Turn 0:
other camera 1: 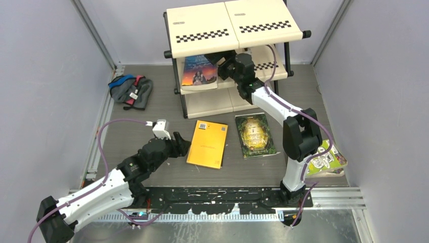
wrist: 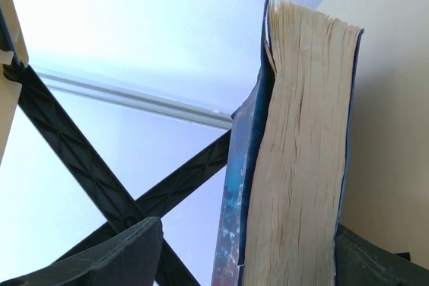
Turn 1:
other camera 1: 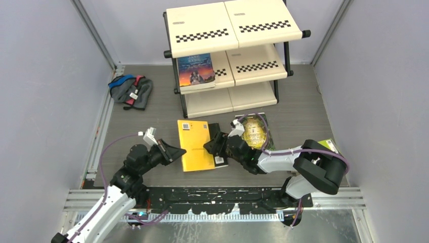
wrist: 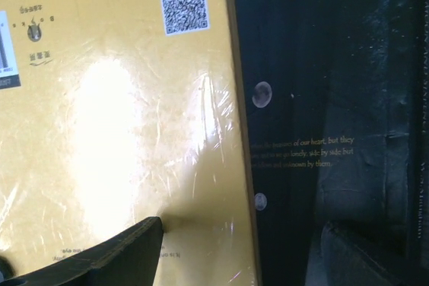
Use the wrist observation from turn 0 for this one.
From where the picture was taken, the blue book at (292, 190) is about 12.4 centimeters away.
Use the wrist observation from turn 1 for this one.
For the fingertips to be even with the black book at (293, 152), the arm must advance 3.7 centimeters.
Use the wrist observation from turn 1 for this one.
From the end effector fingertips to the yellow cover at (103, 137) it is 7.4 centimeters.
